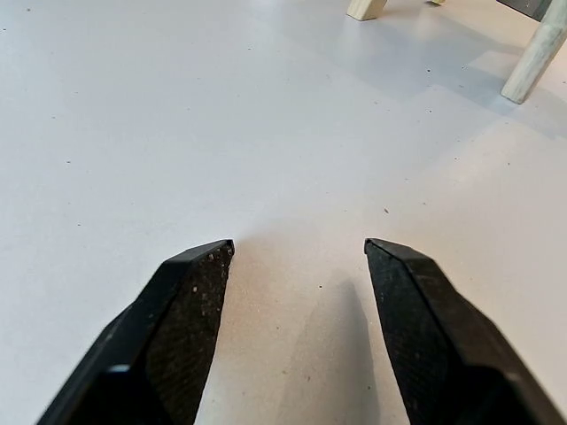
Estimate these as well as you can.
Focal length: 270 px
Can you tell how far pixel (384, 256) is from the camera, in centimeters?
8.1 cm.

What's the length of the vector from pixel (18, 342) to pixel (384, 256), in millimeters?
Estimated: 118 mm.

